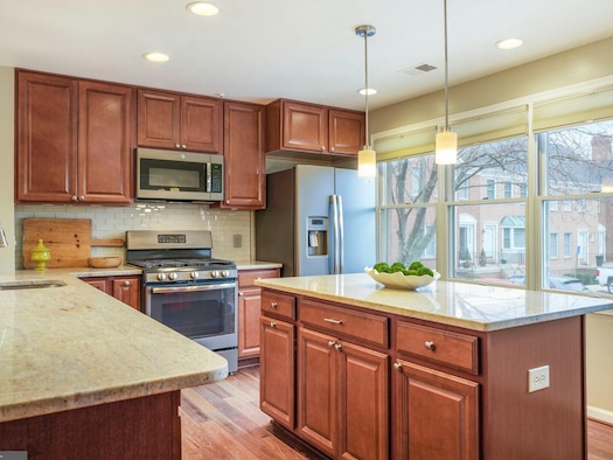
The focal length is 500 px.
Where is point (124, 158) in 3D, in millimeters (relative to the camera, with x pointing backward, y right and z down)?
(-4067, -1465, -579)

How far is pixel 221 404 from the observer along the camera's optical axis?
3.41 m

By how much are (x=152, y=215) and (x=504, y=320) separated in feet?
11.7

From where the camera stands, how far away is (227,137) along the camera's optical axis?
178 inches

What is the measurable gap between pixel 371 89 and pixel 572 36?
1.58m

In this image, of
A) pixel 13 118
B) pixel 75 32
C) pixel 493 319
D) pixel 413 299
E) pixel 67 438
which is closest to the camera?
pixel 67 438

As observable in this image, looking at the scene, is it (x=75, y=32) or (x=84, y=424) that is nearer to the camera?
(x=84, y=424)

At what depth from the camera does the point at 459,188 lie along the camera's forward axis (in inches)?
161

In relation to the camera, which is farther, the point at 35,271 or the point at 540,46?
the point at 35,271

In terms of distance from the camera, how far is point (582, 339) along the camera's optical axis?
2.03 m

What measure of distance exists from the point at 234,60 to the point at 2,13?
1355 millimetres

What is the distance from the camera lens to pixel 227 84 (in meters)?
4.05

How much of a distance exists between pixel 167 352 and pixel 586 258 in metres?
2.95

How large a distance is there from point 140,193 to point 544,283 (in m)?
3.15

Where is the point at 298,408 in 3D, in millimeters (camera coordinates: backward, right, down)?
(-2662, -42, 945)

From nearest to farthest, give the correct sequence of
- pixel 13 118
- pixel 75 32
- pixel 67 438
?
pixel 67 438
pixel 75 32
pixel 13 118

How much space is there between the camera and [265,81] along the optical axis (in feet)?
13.0

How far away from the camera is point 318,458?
260 cm

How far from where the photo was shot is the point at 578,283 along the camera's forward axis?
325 centimetres

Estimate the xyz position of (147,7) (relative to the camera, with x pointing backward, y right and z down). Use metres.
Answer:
(-2.68, -0.84, -1.18)

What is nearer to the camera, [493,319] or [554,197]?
[493,319]

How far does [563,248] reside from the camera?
10.9 feet

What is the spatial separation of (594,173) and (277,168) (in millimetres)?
2909
